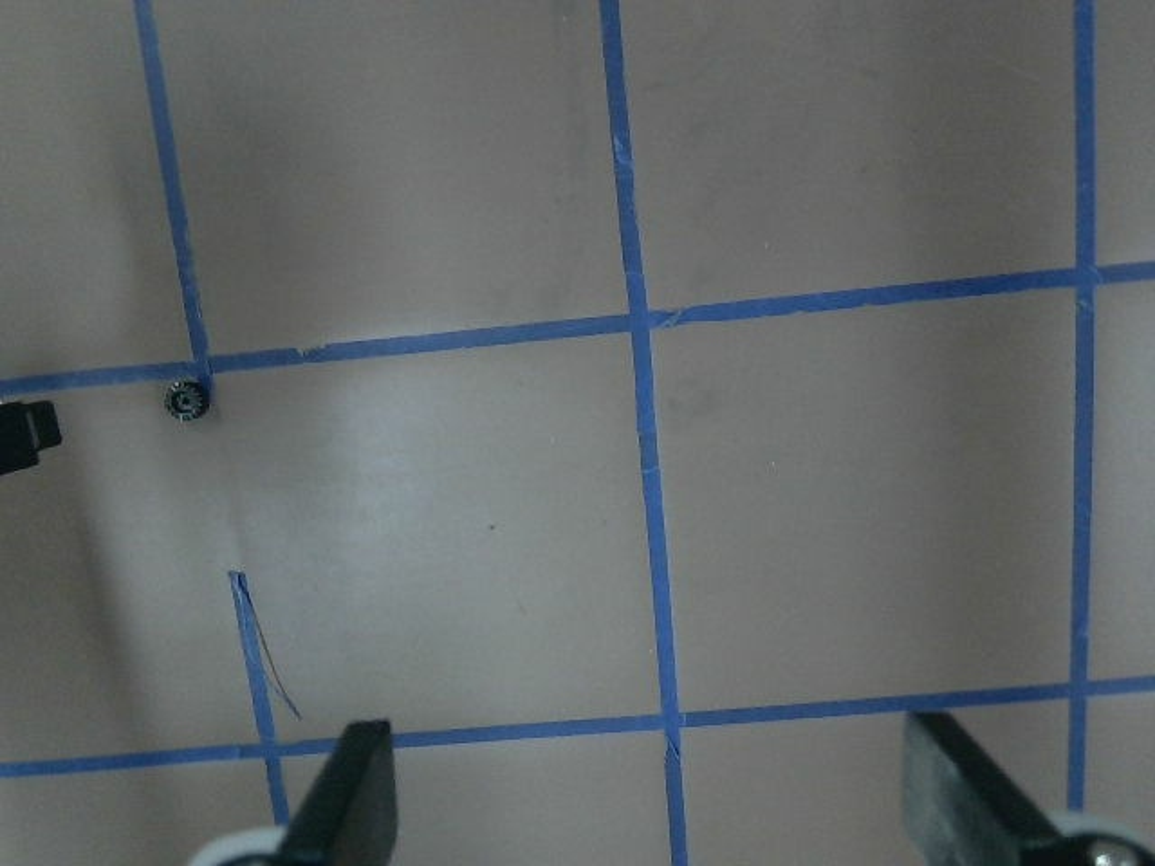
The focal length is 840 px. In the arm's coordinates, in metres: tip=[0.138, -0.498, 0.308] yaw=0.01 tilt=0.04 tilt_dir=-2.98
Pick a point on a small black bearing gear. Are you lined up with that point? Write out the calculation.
Small black bearing gear: pixel (186, 397)
Spot straight below the gripper: (626, 469)
Offset right in the picture: about -0.244 m
Offset up in the picture: about 0.046 m
Picture right, in the arm's axes = (cos(yaw), sin(yaw)) = (cos(0.01), sin(0.01)) = (1.000, 0.010)
Picture up, in the arm's axes = (-sin(yaw), cos(yaw)) = (-0.010, 1.000)
Move = offset right * picture right + offset up * picture up = -0.244 * (1.000, 0.010) + 0.046 * (-0.010, 1.000) = (-0.244, 0.044) m
New position = tip + move = (0.138, -0.498) + (-0.244, 0.044) = (-0.106, -0.454) m
Length of the move = sqrt((-0.244)^2 + 0.044^2) = 0.248 m
Lined up (within 0.02 m)? 0.248 >= 0.02, so no
